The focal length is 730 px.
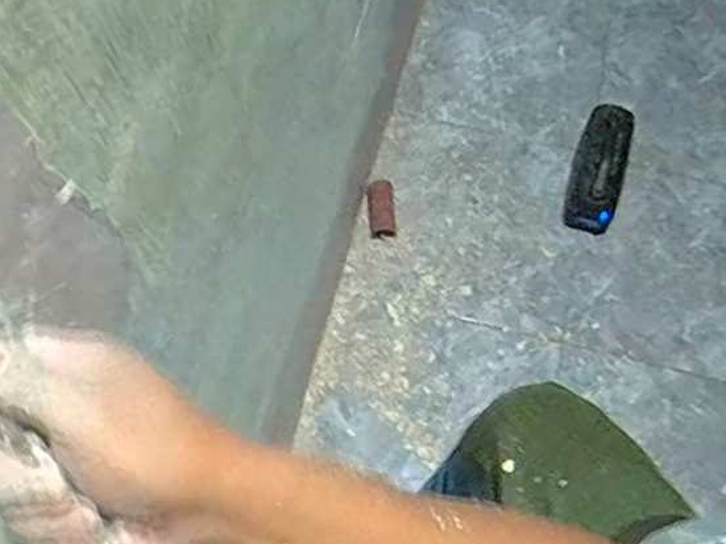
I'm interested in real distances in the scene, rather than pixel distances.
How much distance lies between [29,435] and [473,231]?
43.66 inches

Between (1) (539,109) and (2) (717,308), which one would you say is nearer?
(2) (717,308)

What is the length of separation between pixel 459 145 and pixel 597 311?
1.384 feet

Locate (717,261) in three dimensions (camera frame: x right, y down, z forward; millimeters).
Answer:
(663, -20, 1329)

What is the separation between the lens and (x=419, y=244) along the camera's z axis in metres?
1.344

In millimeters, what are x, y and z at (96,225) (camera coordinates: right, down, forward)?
(-145, -25, 414)

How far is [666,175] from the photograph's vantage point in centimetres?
137.6

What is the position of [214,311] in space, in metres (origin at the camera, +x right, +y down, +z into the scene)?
(-0.131, 0.035, 0.660)

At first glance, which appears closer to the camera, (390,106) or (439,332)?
(439,332)

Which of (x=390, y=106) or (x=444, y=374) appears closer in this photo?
(x=444, y=374)

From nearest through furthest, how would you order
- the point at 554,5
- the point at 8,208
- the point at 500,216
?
the point at 8,208 < the point at 500,216 < the point at 554,5

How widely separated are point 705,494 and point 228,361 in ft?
2.788

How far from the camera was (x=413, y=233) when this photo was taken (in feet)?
4.421

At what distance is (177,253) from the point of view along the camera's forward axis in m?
0.544

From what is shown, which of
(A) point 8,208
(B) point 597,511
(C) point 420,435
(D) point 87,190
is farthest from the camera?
(C) point 420,435

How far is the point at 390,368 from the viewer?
1242mm

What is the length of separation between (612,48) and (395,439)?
37.97 inches

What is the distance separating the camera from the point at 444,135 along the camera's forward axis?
1.446m

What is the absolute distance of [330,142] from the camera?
41.11 inches

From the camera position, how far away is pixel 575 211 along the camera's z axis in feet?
4.301

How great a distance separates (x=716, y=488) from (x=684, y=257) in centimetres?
41.4

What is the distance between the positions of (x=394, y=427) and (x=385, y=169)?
48.3 centimetres

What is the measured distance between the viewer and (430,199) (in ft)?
4.529
